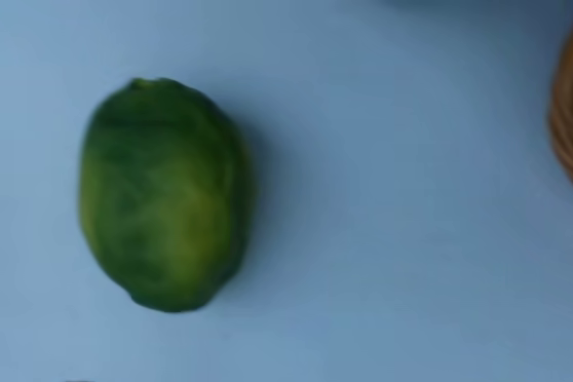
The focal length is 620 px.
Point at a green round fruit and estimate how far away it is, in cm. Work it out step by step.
Location: (167, 187)
Endpoints: (159, 309), (173, 81)
Size in the image = sqrt((173 - 159)**2 + (309 - 81)**2) = 228 px
True size ~ 8.3 cm
Depth = focal length * true size / size in the image = 620 * 8.3 / 228 = 22.6 cm
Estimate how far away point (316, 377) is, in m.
0.269
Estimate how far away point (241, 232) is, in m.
0.238
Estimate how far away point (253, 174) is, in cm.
27.0
